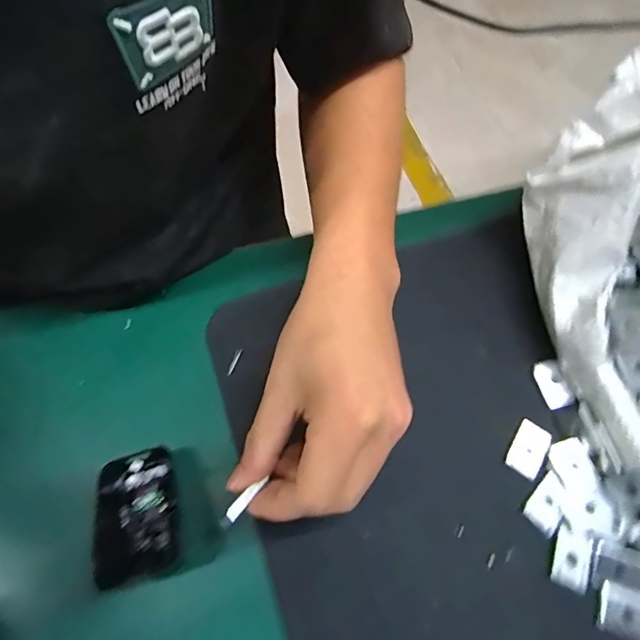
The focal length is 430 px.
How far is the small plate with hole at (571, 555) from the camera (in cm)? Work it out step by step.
Opposite edges: (581, 533), (571, 590)
Real size: about 3.3 cm
Size in pixels = sqrt((581 - 571)^2 + (590 - 533)^2) = 58 px
Distance from the camera = focal length * real size / size in pixels = 430 * 3.3 / 58 = 24.5 cm
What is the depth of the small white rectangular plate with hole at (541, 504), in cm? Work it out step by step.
Opposite edges: (559, 479), (530, 521)
Real size: about 3.1 cm
Size in pixels = sqrt((559 - 530)^2 + (521 - 479)^2) = 51 px
Distance from the camera = focal length * real size / size in pixels = 430 * 3.1 / 51 = 26.1 cm
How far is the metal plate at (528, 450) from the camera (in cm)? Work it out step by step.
Opposite edges: (541, 427), (518, 473)
Real size: about 3.2 cm
Size in pixels = sqrt((541 - 518)^2 + (473 - 427)^2) = 51 px
Distance from the camera = focal length * real size / size in pixels = 430 * 3.2 / 51 = 27.0 cm
